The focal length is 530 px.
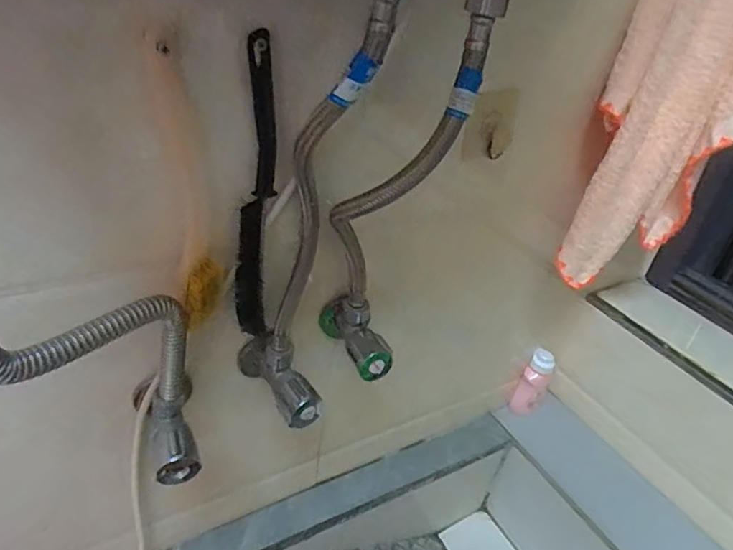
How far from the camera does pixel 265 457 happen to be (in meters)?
0.552

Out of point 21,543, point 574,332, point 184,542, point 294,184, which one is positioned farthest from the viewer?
point 574,332

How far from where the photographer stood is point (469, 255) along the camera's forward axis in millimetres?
559

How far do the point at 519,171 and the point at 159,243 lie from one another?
1.135 feet

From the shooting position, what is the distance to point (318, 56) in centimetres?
34.3

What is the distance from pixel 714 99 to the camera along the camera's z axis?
48.5 cm

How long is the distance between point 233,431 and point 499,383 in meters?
0.406

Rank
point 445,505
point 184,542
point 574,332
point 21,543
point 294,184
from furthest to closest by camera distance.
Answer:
point 445,505 → point 574,332 → point 184,542 → point 21,543 → point 294,184

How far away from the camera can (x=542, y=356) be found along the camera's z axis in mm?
742

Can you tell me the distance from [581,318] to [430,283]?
11.59 inches

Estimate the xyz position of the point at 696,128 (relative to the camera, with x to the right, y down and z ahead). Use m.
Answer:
(0.305, -0.136, 0.494)

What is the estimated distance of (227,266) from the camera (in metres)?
0.392

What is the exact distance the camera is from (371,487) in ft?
2.170

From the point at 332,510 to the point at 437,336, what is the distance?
242mm

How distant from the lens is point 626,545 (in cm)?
74.1

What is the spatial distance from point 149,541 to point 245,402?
0.637 feet

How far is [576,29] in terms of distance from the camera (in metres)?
0.459

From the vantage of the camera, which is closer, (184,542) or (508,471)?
(184,542)

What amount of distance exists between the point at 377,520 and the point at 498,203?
1.657 ft

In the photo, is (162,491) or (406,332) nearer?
(162,491)

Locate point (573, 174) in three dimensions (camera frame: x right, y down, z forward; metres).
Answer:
(0.223, -0.107, 0.571)

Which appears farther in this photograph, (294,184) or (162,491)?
(162,491)

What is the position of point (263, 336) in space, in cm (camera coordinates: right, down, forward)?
(-8.7, 5.2, 44.5)
